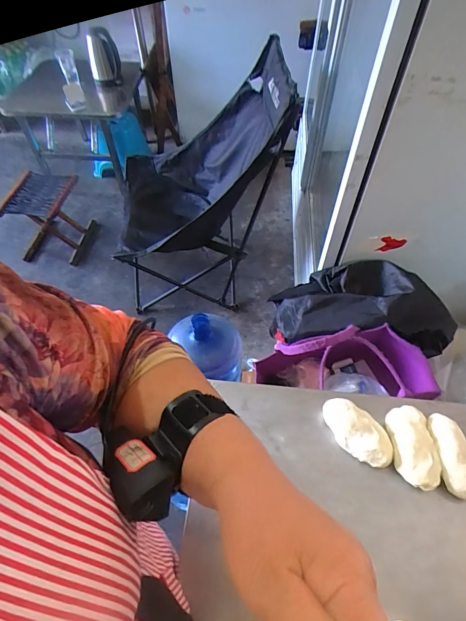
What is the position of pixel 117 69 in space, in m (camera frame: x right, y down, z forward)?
(-0.496, -1.032, 1.557)

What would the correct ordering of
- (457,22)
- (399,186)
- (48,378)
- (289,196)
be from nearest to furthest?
(48,378) → (457,22) → (399,186) → (289,196)

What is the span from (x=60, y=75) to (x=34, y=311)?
191.7cm

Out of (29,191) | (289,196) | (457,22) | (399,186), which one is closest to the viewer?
(457,22)

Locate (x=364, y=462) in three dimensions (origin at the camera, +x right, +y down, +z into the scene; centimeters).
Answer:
(17.1, 19.6, 47.0)

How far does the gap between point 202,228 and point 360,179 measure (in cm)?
55.6

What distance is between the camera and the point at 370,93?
0.711m

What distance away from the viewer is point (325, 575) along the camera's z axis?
16.8 centimetres

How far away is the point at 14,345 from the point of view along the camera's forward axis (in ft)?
0.711

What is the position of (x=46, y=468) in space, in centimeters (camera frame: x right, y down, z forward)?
(-9.7, 8.2, 19.0)

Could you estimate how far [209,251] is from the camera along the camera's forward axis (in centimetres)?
172.4

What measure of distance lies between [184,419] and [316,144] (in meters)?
1.609

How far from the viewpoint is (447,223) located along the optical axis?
0.865 metres

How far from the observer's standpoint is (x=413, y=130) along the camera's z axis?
2.320 ft

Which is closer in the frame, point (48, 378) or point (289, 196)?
point (48, 378)

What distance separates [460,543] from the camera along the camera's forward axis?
0.426m

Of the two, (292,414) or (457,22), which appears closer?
(292,414)

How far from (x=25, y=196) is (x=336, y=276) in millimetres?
1367

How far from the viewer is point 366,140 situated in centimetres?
75.2

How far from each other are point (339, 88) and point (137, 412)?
1446 millimetres

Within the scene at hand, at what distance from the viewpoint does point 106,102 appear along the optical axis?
1.670 metres

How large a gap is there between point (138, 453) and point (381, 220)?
83.4cm

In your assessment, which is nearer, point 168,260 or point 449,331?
point 449,331
